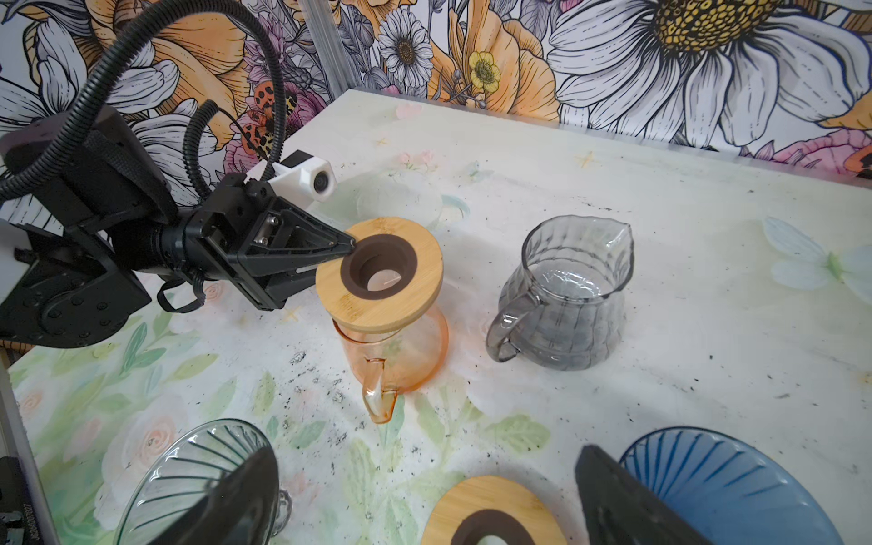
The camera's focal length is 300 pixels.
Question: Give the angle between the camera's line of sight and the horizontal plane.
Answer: 52°.

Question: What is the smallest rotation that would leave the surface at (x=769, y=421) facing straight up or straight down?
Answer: 0°.

